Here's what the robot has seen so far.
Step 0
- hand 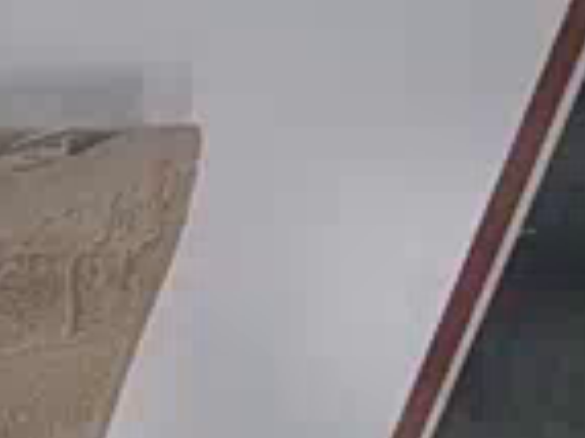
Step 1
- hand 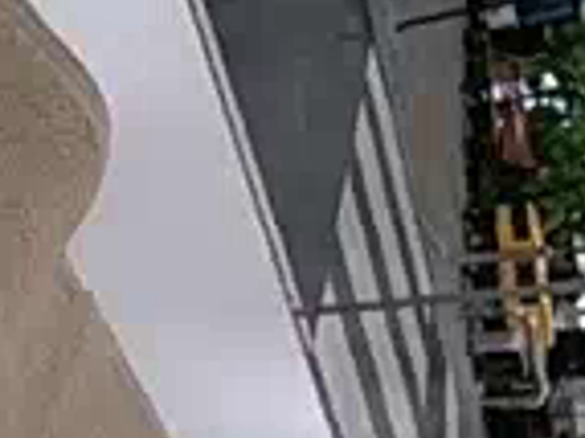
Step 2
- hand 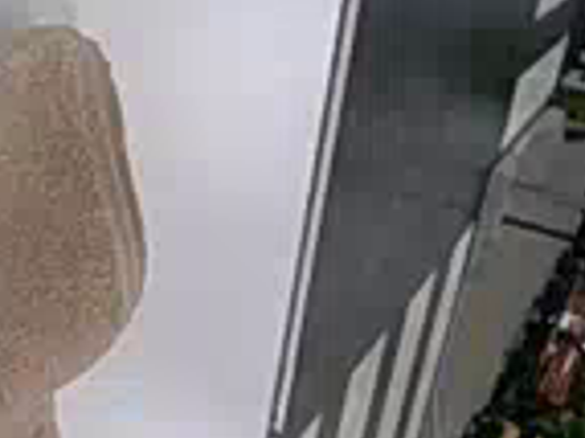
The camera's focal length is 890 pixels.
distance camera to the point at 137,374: 46.1 centimetres
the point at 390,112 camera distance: 414.6 centimetres
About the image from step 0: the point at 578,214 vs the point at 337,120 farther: The point at 578,214
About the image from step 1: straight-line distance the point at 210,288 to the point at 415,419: 569.4 centimetres
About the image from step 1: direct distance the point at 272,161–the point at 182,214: 342.7 centimetres
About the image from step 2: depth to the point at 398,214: 477.4 centimetres
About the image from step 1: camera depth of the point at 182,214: 54.2 centimetres
